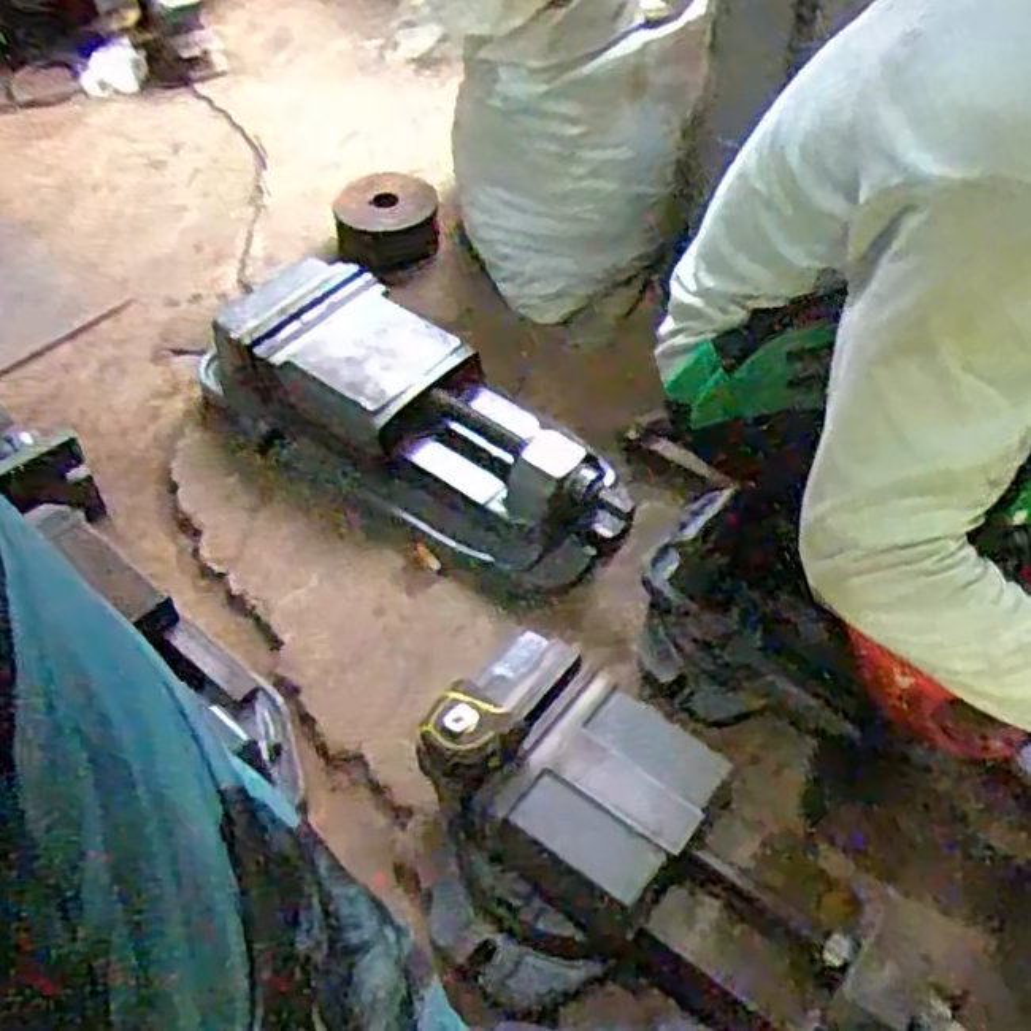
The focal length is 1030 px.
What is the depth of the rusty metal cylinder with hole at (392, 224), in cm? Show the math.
Edges: (334, 224), (438, 224)
Actual span ~ 16.8 cm
Span in the image = 438 - 334 = 104 px
Distance from the camera = focal length * actual span / span in the image = 1030 * 16.8 / 104 = 166.4 cm
